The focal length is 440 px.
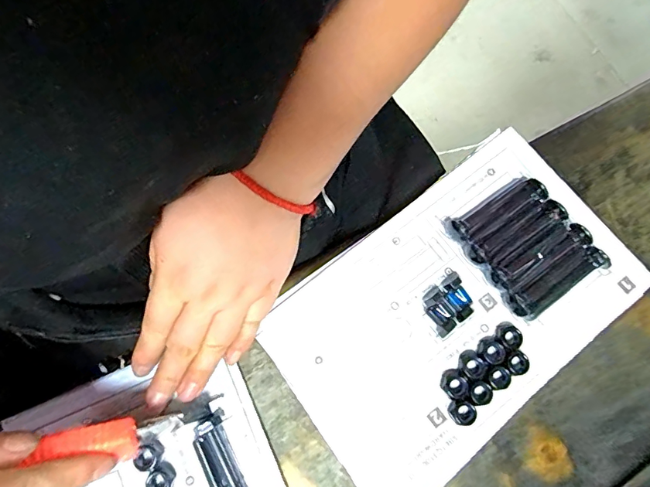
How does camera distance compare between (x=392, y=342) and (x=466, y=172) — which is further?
(x=466, y=172)

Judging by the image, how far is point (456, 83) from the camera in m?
1.20

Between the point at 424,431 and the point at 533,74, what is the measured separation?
4.137 feet

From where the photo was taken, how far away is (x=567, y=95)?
122.6 cm

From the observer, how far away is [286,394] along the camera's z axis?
29.7 cm

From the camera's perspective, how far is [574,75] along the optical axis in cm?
126.5

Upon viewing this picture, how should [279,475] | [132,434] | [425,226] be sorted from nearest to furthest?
[132,434] < [279,475] < [425,226]

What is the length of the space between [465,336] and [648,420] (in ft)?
0.46

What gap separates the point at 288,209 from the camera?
0.797 ft

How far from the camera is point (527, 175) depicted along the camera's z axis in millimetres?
330

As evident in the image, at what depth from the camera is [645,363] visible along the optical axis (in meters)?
0.31

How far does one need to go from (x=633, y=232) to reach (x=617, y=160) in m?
0.06

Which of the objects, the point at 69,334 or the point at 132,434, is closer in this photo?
the point at 132,434

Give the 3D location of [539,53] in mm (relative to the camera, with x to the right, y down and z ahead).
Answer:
(627, -555, 1283)

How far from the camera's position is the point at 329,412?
11.32 inches

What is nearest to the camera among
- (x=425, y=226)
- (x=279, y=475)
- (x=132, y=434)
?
(x=132, y=434)

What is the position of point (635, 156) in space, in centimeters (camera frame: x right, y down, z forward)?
(24.7, -6.9, 34.9)

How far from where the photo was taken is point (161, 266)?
0.820ft

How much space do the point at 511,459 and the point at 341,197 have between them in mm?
225

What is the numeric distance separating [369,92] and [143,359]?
0.697ft

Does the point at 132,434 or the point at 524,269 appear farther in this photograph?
the point at 524,269

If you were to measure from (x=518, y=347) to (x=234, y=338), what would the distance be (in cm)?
18.8

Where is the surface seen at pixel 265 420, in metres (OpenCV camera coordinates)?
(-0.039, 0.118, 0.292)
